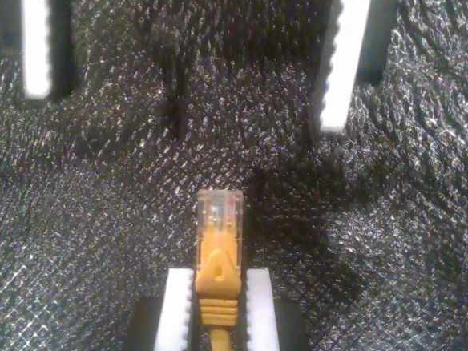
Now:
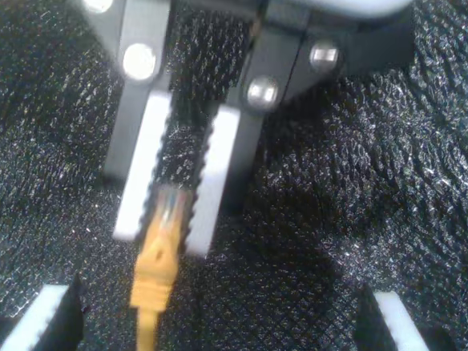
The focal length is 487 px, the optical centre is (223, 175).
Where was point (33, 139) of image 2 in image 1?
[12, 107]
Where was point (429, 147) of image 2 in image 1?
[432, 95]
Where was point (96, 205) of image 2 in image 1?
[81, 173]
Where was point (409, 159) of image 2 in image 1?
[410, 109]
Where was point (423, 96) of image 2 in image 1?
[424, 40]
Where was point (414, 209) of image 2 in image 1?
[416, 162]
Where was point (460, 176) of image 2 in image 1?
[465, 125]
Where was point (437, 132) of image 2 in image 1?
[440, 79]
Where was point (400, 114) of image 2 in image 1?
[399, 61]
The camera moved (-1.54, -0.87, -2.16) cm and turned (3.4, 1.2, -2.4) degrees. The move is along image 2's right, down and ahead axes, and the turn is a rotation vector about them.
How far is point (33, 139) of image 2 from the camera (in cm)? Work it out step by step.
Same point in image 1: (12, 107)
Lens distortion: small
With the camera's turn undone = (12, 107) rotated by (-3.4, -1.2, 2.4) degrees = (4, 127)
Disparity in x = 4 − 33 = -29 px
Pixels from centre = 4 − 223 = -219 px
Depth = (focal length × move right − pixels from centre × move ahead) / disparity = (487 × (-1.54) − (-219) × (-2.16)) / (-29) = (-749.98 − 473.04) / (-29) = -1223.02 / (-29) = 42.2 cm
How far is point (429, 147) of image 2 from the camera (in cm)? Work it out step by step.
Same point in image 1: (432, 95)
Lens distortion: small
With the camera's turn undone = (432, 95) rotated by (-3.4, -1.2, 2.4) degrees = (421, 133)
Disparity in y = 133 − 147 = -14 px
Pixels from centre = 133 − 175 = -42 px
Depth = (focal length × move down − pixels from centre × move ahead) / disparity = (487 × (-0.87) − (-42) × (-2.16)) / (-14) = (-423.69 − 90.72) / (-14) = -514.41 / (-14) = 36.7 cm
